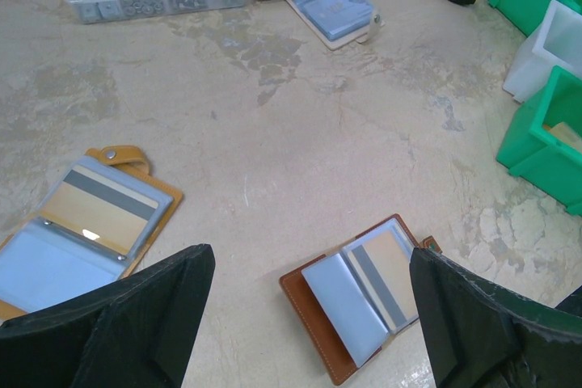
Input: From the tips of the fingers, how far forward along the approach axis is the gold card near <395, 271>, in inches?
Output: The gold card near <395, 271> is 3.9 inches ahead.
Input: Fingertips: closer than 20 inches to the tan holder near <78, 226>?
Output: Yes.
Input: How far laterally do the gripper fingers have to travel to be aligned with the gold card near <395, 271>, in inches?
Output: That's 3.0 inches to the right.
